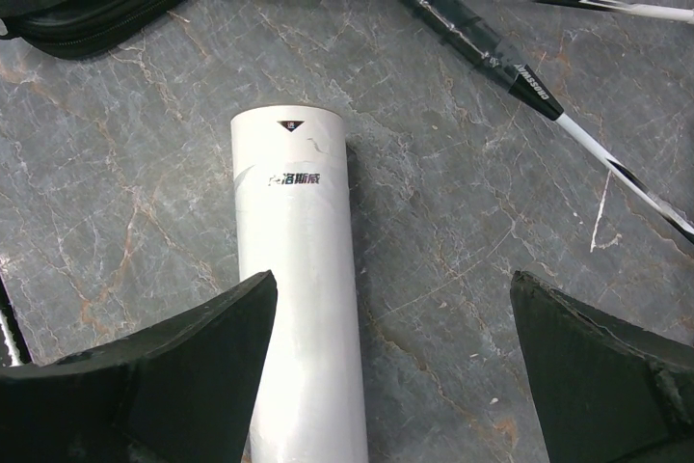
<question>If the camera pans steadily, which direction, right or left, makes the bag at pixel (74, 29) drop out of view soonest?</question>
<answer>right</answer>
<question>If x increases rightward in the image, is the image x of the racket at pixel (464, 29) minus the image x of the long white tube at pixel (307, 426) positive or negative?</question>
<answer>positive</answer>
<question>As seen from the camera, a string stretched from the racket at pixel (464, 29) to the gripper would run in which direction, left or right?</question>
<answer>left</answer>
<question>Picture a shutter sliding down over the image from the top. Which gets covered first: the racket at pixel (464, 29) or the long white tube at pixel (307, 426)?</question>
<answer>the racket</answer>
